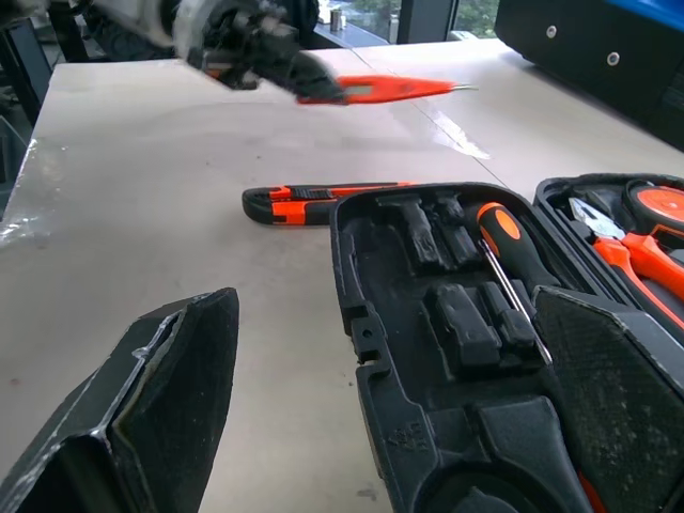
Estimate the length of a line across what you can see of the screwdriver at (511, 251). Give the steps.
Actual span ~ 2.5 cm
Opposite edges: (500, 260), (531, 238)
Span in pixels = sqrt((531 - 500)**2 + (260 - 238)**2) = 38 px
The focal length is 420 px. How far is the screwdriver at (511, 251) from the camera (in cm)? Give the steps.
Distance = focal length * actual span / span in pixels = 420 * 2.5 / 38 = 27.6 cm
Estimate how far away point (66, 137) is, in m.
0.391
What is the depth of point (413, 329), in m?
0.229
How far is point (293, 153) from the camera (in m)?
0.375
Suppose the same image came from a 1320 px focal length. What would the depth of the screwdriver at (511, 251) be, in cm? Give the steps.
Distance = focal length * actual span / span in pixels = 1320 * 2.5 / 38 = 86.8 cm
